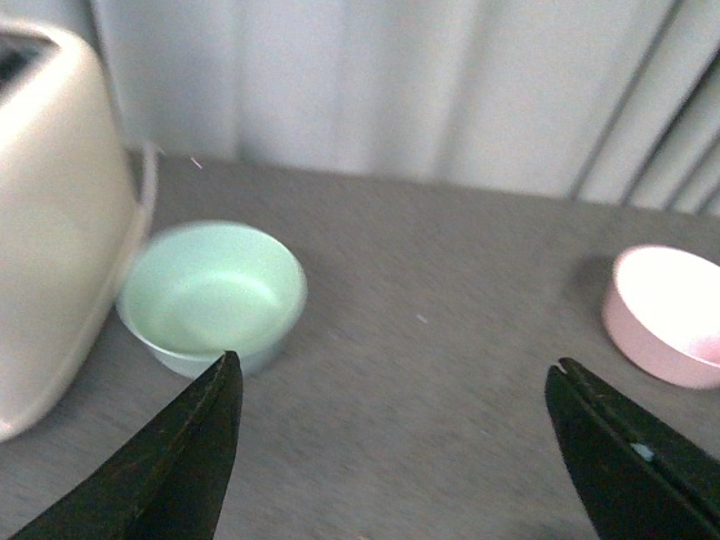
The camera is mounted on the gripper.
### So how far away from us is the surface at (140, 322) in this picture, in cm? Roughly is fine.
33 centimeters

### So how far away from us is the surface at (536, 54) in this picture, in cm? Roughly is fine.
44 centimeters

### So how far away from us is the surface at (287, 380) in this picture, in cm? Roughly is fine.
36 centimeters

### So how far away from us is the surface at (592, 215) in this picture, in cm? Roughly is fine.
57 centimeters

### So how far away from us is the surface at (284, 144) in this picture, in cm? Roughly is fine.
52 centimeters

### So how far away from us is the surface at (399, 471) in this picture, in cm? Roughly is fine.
33 centimeters

